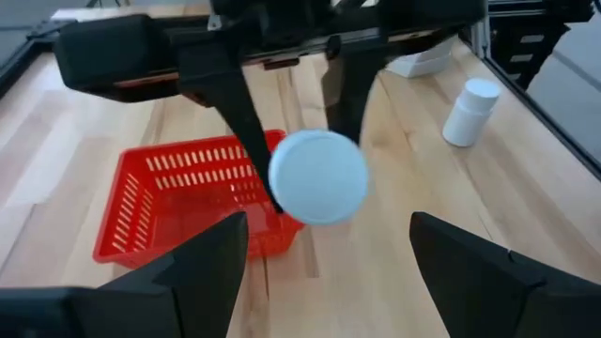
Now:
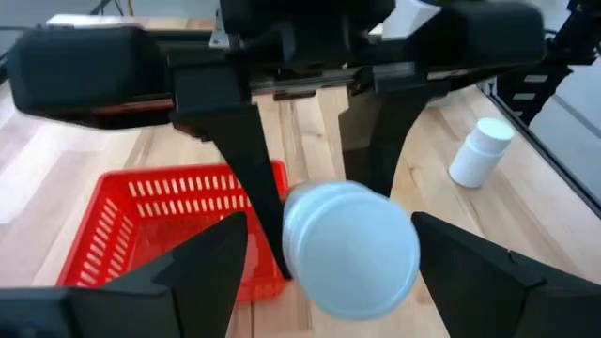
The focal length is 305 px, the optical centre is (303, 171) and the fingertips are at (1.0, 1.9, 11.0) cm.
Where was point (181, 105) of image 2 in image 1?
[185, 75]
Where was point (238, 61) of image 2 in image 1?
[227, 37]
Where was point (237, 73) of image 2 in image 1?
[227, 47]
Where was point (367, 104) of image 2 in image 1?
[337, 66]
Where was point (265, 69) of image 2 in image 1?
[251, 42]
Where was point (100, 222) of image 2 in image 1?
[125, 196]
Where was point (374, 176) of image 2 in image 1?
[344, 124]
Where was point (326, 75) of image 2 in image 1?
[303, 44]
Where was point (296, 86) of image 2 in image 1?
[279, 55]
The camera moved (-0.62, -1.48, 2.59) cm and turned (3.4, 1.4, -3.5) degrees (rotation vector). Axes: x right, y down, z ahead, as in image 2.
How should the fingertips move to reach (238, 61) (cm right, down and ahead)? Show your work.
Match in image 1: (227, 37)
Lens distortion: small, but there's too little parallax to triangulate reliably
Depth by eye ~ 10.8 cm
Right of the camera = (x - centre x) * depth / focal length = (238 - 303) * 10.8 / 305 = -2.3 cm
Down from the camera = (y - centre y) * depth / focal length = (61 - 171) * 10.8 / 305 = -3.9 cm
Offset = (right, down, depth) - fingertips = (-2.3, -3.9, 10.8) - (1.0, 1.9, 11.0) = (-3.3, -5.8, -0.2) cm
If I closed now, would that point be between the fingertips? no
